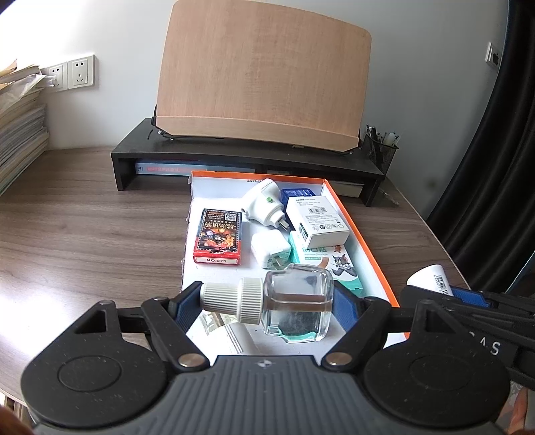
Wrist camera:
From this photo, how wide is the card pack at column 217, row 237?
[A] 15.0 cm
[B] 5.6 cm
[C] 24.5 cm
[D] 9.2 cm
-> [B]
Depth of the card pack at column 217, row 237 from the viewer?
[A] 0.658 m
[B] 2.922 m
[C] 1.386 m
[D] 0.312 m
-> [D]
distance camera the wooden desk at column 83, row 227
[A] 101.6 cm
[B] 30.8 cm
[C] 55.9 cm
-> [B]
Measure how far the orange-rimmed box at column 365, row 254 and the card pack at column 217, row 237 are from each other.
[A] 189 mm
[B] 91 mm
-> [A]
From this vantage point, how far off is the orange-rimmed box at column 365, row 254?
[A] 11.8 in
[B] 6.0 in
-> [A]
